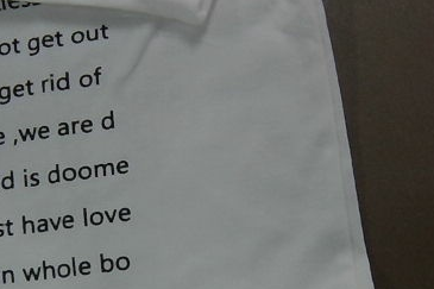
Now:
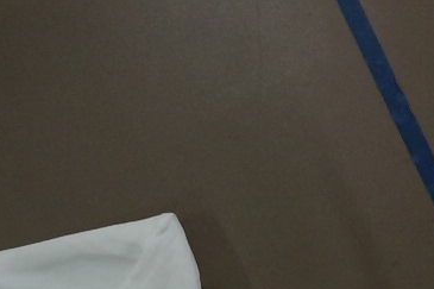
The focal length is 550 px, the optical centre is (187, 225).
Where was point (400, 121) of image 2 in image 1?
out of view
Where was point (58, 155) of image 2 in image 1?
out of view
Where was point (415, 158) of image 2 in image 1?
out of view
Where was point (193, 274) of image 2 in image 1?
out of view
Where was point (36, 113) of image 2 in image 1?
out of view
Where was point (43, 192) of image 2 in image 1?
out of view
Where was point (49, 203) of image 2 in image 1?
out of view
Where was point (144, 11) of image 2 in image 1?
out of view
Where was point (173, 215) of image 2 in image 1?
out of view
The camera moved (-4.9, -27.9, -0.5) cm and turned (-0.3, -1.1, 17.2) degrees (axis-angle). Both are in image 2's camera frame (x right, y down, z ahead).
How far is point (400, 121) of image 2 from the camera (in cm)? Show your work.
Same point in image 1: out of view, so can't triangulate
Depth by eye ≈ 27.2 cm
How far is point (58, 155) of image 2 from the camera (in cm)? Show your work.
Same point in image 1: out of view, so can't triangulate
Depth by eye ≈ 29.7 cm
